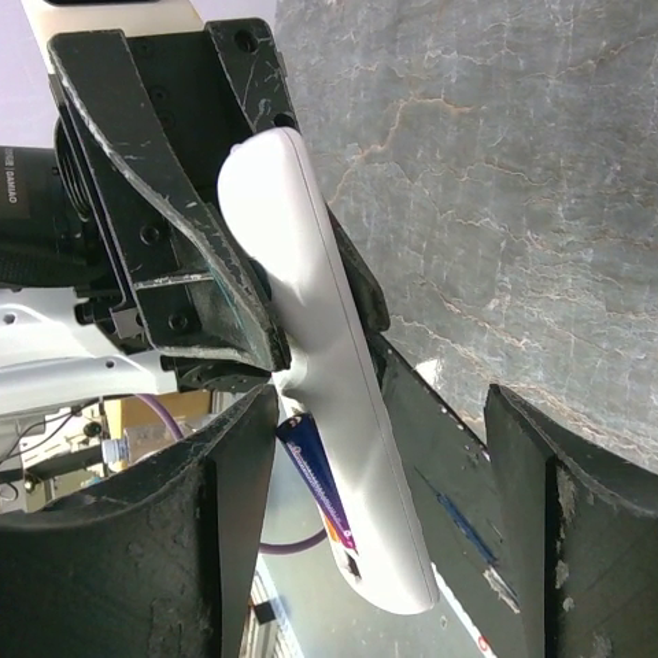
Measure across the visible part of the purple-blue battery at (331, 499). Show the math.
Physical size ≈ 4.3 cm
Edges: (291, 419), (356, 549)
Size in pixels = sqrt((356 - 291)^2 + (549 - 419)^2) = 145 px
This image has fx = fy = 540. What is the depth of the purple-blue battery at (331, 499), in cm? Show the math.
Depth = focal length * physical size / size in pixels = 540 * 4.3 / 145 = 16.0 cm
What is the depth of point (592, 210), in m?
0.258
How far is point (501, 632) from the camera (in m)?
0.337
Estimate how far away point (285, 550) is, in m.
0.394
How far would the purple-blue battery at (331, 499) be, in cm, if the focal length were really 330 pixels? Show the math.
Depth = focal length * physical size / size in pixels = 330 * 4.3 / 145 = 9.8 cm
